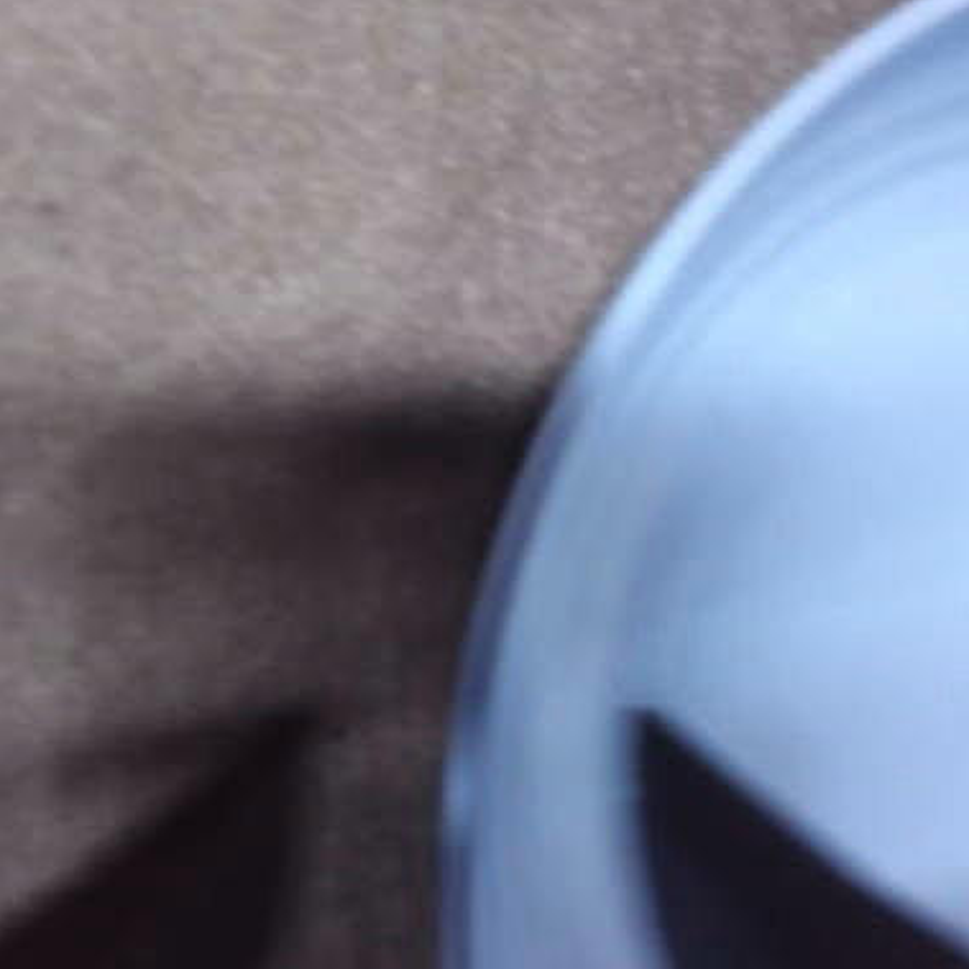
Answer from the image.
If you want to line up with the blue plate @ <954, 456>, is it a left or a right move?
Right
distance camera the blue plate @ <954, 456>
Approximately 0.159 m
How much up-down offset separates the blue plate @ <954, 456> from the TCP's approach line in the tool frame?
Up 0.017 m
